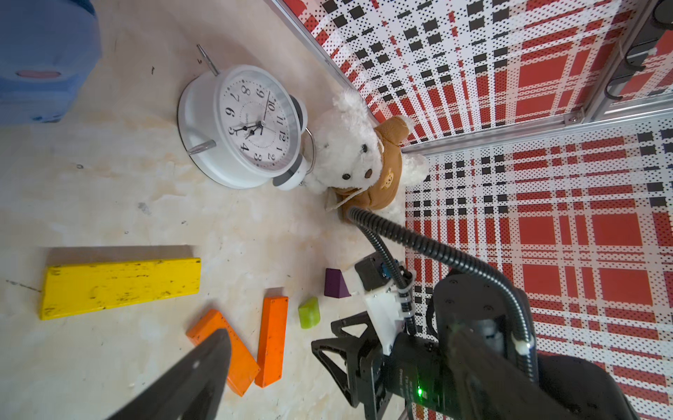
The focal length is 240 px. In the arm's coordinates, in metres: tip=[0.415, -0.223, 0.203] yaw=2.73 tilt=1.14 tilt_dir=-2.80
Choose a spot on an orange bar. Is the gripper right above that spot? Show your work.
Orange bar: pixel (274, 311)
Where the gripper would land: (154, 302)
Offset right in the image ≈ 0.125 m
Offset up in the image ≈ -0.026 m
Image right, in the arm's axes = (cos(yaw), sin(yaw)) = (cos(2.73), sin(2.73)) = (-0.916, 0.400)
Image up, in the arm's axes = (-sin(yaw), cos(yaw)) = (-0.400, -0.916)
Move = offset right × image right + offset up × image up = 0.125 × (-0.916, 0.400) + (-0.026) × (-0.400, -0.916) = (-0.104, 0.074) m
Target = tip + move = (0.415, -0.223) + (-0.104, 0.074) = (0.311, -0.149) m
Length of the move = √((-0.104)² + 0.074²) = 0.128 m
Lined up (within 0.02 m)? 0.128 ≥ 0.02, so no
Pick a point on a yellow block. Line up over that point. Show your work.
Yellow block: pixel (82, 287)
Where the gripper would land: (154, 302)
Offset right in the image ≈ -0.041 m
Offset up in the image ≈ 0.015 m
Image right, in the arm's axes = (cos(yaw), sin(yaw)) = (cos(2.73), sin(2.73)) = (-0.916, 0.400)
Image up, in the arm's axes = (-sin(yaw), cos(yaw)) = (-0.400, -0.916)
Move = offset right × image right + offset up × image up = -0.041 × (-0.916, 0.400) + 0.015 × (-0.400, -0.916) = (0.032, -0.030) m
Target = tip + move = (0.415, -0.223) + (0.032, -0.030) = (0.447, -0.253) m
Length of the move = √(0.032² + (-0.030)²) = 0.044 m
Lined up before moving (within 0.02 m)? 0.044 ≥ 0.02, so no
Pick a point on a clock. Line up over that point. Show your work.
Clock: pixel (242, 120)
Where the gripper would land: (154, 302)
Offset right in the image ≈ 0.036 m
Offset up in the image ≈ 0.152 m
Image right, in the arm's axes = (cos(yaw), sin(yaw)) = (cos(2.73), sin(2.73)) = (-0.916, 0.400)
Image up, in the arm's axes = (-sin(yaw), cos(yaw)) = (-0.400, -0.916)
Move = offset right × image right + offset up × image up = 0.036 × (-0.916, 0.400) + 0.152 × (-0.400, -0.916) = (-0.094, -0.125) m
Target = tip + move = (0.415, -0.223) + (-0.094, -0.125) = (0.321, -0.348) m
Length of the move = √((-0.094)² + (-0.125)²) = 0.156 m
Lined up before moving (within 0.02 m)? 0.156 ≥ 0.02, so no
